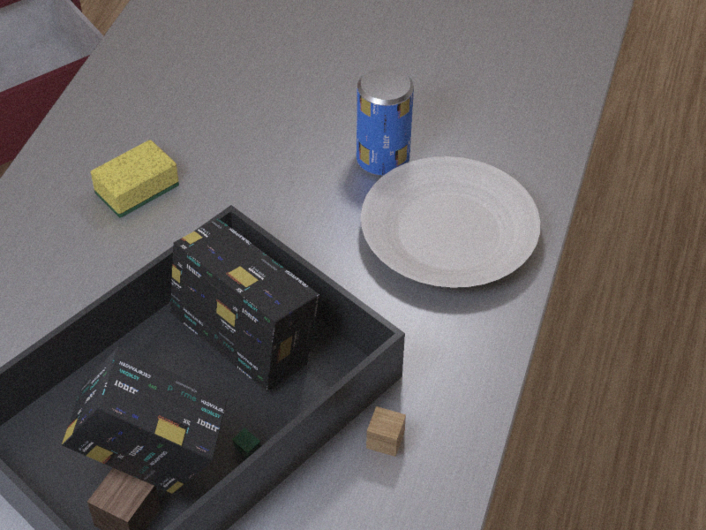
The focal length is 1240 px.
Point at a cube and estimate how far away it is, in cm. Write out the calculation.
Position in the image: (123, 503)
Endpoints: (94, 493), (153, 518)
Apparent span = sqrt((153 - 94)^2 + (518 - 493)^2) = 64 px
True span ≈ 6.4 cm
Depth = focal length * true span / apparent span = 1240 * 6.4 / 64 = 124.0 cm
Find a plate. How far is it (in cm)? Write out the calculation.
Position in the image: (450, 222)
Endpoints: (361, 221), (539, 221)
Apparent span = 539 - 361 = 178 px
True span ≈ 20.6 cm
Depth = focal length * true span / apparent span = 1240 * 20.6 / 178 = 143.5 cm
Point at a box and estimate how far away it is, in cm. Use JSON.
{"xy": [146, 421], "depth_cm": 109.7}
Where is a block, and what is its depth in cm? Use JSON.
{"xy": [246, 442], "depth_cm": 122.8}
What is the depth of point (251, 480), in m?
1.17
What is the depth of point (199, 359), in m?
1.32
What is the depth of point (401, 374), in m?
1.31
